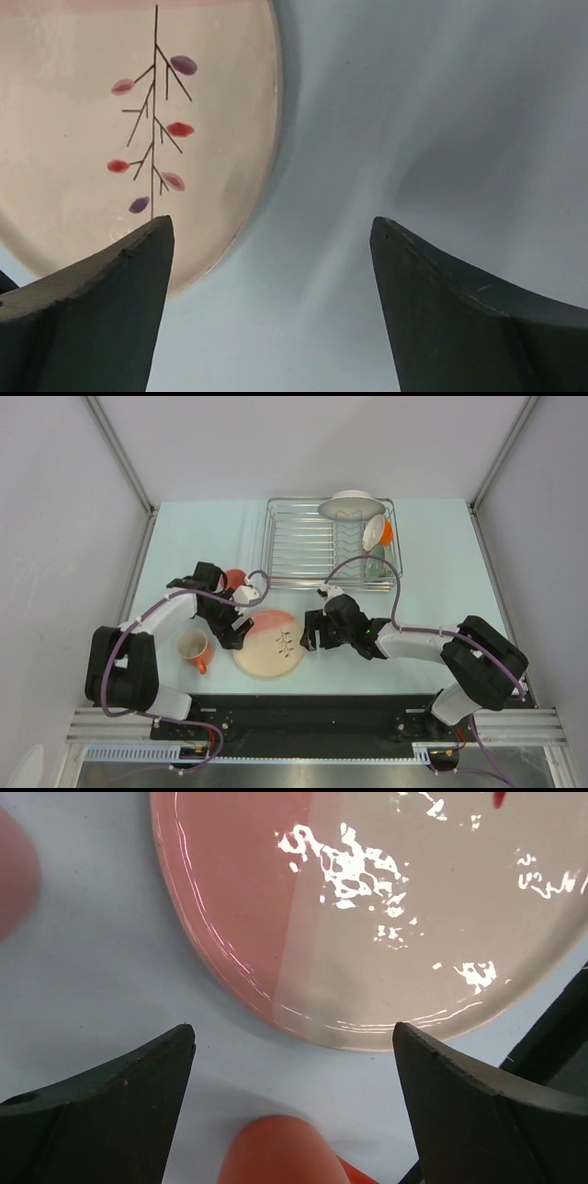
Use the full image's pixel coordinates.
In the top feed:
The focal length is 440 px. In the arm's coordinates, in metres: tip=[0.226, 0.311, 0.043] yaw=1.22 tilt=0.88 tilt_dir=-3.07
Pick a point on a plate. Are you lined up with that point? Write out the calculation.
Plate: at (103, 76)
Spot straight below the gripper: (299, 205)
Gap right in the image ≈ -0.100 m
Gap up in the image ≈ 0.056 m
Image right, in the arm's axes = (cos(yaw), sin(yaw)) = (cos(1.22), sin(1.22)) = (0.344, 0.939)
Image up, in the arm's axes = (-sin(yaw), cos(yaw)) = (-0.939, 0.344)
Move = gap right · image right + gap up · image up = -0.100 · (0.344, 0.939) + 0.056 · (-0.939, 0.344) = (-0.087, -0.075) m
New position = tip + move = (0.226, 0.311) + (-0.087, -0.075) = (0.139, 0.236) m
Distance to move = √((-0.087)² + (-0.075)²) = 0.115 m
Lined up (within 0.02 m)? 0.115 ≥ 0.02, so no
